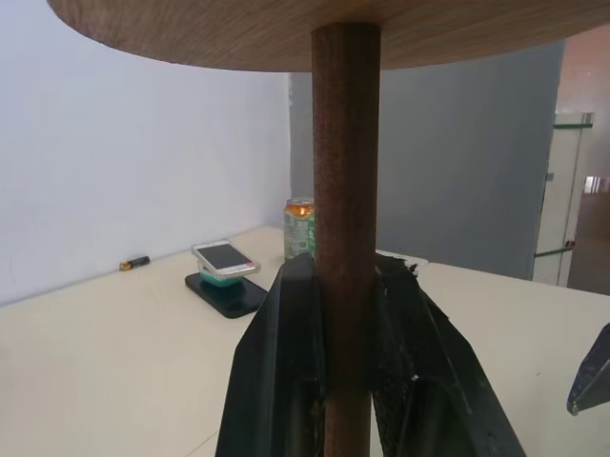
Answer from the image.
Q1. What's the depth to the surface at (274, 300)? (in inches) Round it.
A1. 3 in.

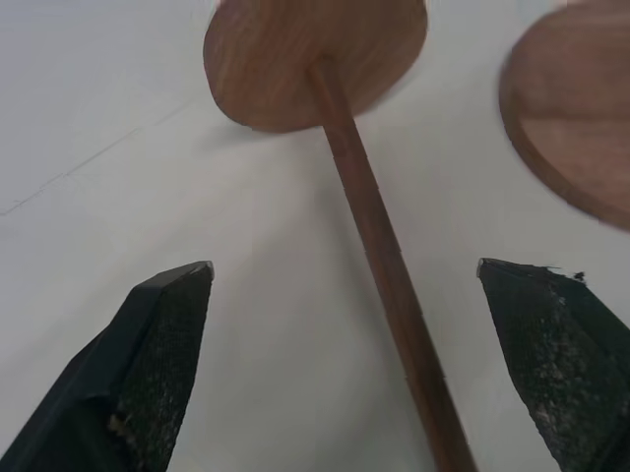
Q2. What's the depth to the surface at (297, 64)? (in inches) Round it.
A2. 6 in.

